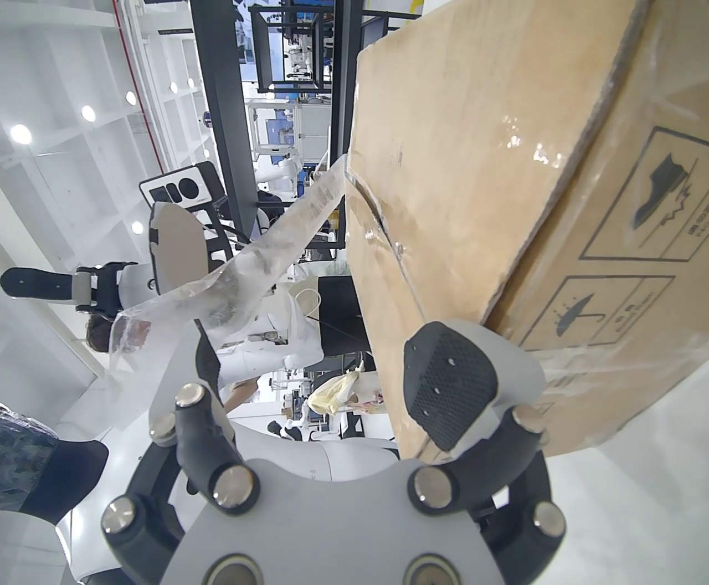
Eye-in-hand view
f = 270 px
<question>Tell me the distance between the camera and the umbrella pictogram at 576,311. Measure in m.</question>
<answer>0.091</answer>
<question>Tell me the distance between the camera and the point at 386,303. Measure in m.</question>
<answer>0.215</answer>
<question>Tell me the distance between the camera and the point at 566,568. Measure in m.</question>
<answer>0.225</answer>
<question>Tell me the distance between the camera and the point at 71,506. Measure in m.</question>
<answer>0.366</answer>
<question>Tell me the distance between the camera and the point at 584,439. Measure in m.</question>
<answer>0.180</answer>
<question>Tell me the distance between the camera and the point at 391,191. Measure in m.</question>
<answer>0.188</answer>
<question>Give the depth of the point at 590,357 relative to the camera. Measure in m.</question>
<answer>0.111</answer>
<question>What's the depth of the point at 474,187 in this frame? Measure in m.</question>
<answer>0.099</answer>
